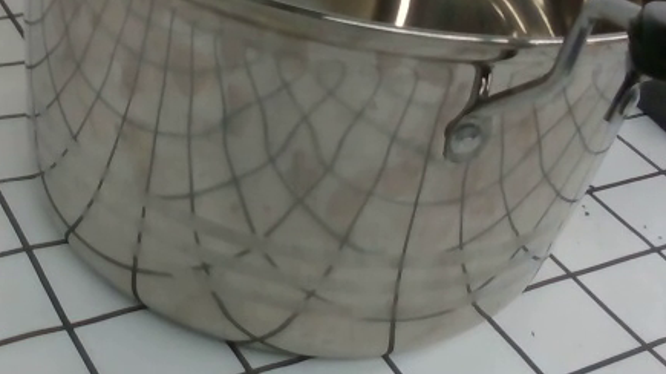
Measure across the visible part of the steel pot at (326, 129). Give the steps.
True span ≈ 18.5 cm
Edges: (34, 134), (614, 134)
Span in pixels = 614 - 34 = 580 px
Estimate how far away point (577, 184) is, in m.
0.290
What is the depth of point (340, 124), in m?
0.236
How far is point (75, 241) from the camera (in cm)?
31.7
